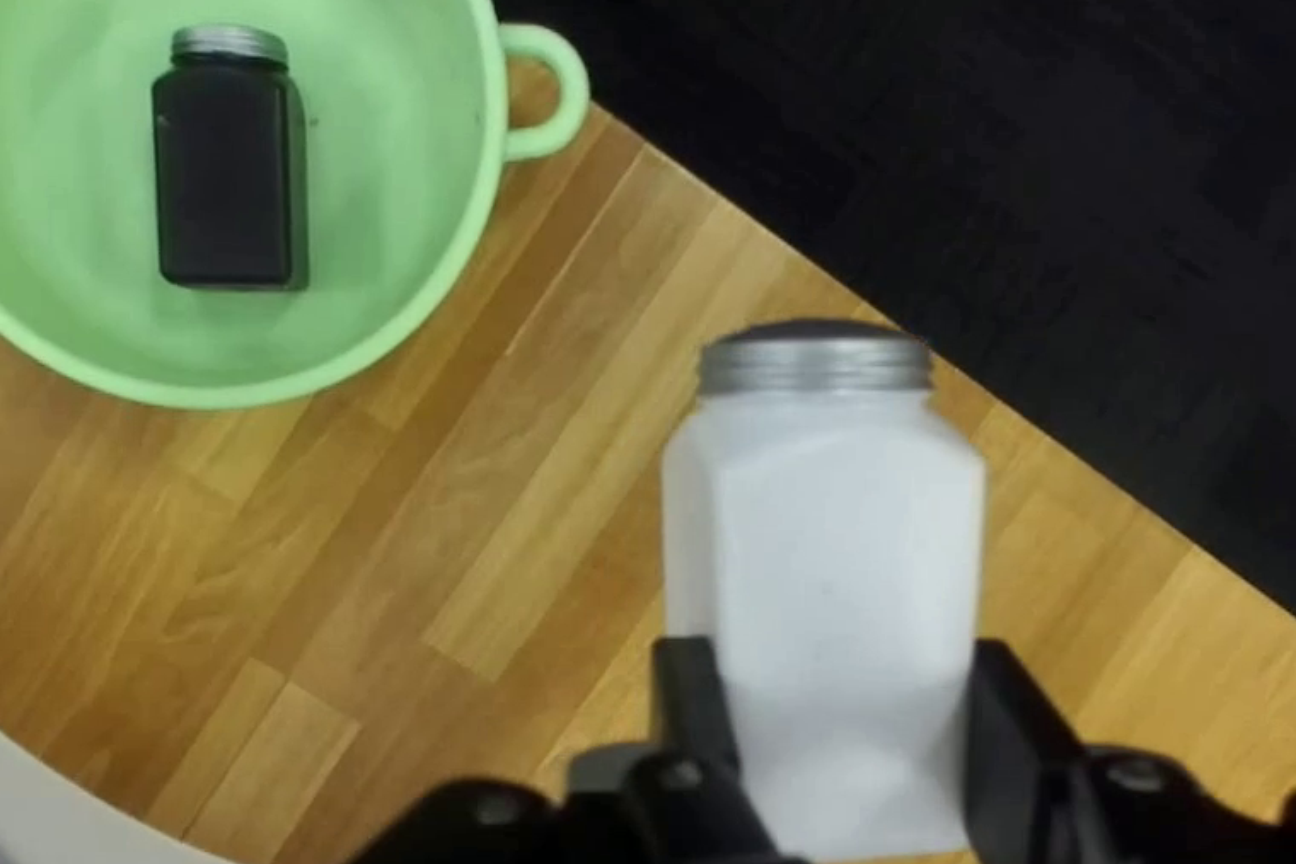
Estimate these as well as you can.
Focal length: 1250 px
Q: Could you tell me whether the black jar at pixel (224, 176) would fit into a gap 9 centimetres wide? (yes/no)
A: yes
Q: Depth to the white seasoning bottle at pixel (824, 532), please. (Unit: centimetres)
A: Depth: 15.3 centimetres.
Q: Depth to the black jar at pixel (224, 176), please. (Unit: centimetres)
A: Roughly 33.5 centimetres.
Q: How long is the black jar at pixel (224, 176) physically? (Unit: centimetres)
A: Best guess, 6.9 centimetres.
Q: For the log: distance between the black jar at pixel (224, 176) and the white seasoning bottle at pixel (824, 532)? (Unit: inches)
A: The distance is about 9.6 inches.
